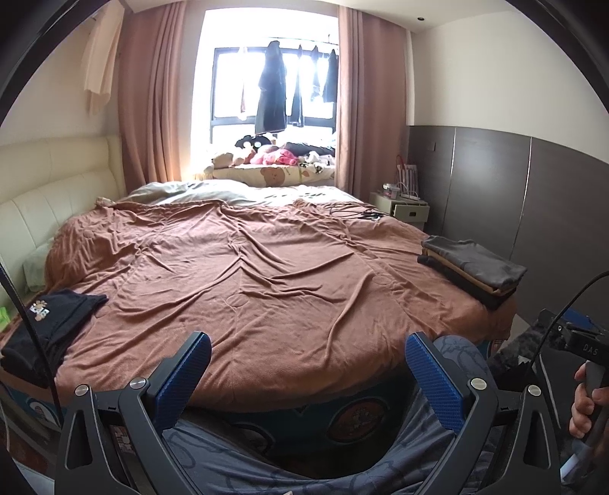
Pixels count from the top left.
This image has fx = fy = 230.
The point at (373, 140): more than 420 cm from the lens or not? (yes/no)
no

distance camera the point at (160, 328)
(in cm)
Looks like 41.8 cm.

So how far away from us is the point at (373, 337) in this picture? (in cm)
About 41.4 cm from the camera.

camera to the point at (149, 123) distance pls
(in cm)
Looks like 131.3 cm.

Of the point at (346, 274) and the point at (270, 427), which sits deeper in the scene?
That's the point at (346, 274).

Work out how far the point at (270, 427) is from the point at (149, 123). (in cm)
Looks like 211.1 cm.

